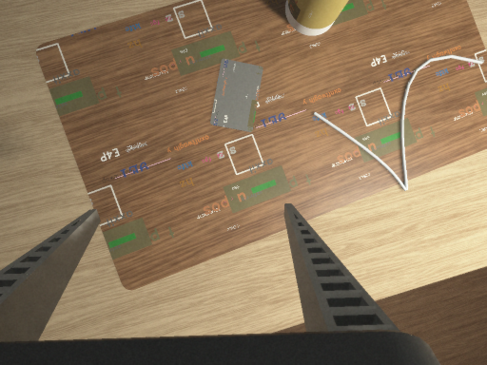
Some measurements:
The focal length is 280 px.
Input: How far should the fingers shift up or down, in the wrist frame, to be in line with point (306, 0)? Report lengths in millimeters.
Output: up: 110
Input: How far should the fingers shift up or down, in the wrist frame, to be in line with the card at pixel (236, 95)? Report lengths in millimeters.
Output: up: 9
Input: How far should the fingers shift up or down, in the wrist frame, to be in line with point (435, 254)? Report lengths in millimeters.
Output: down: 176
